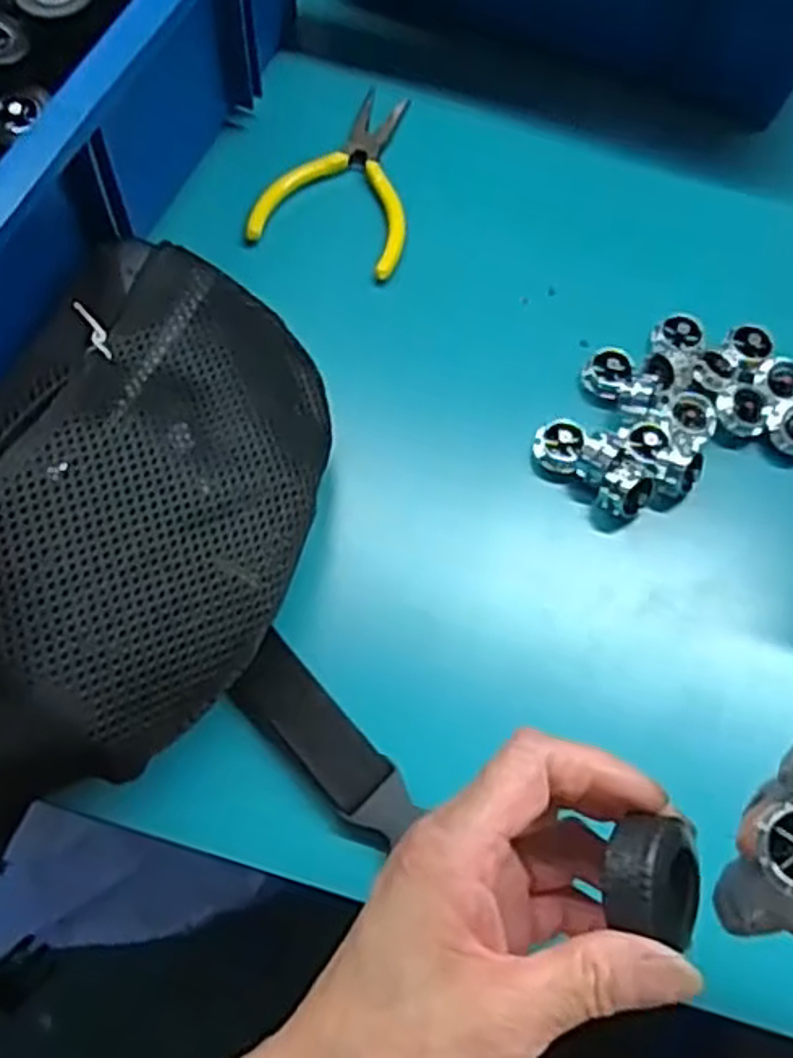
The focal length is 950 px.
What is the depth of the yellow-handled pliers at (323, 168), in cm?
50.3
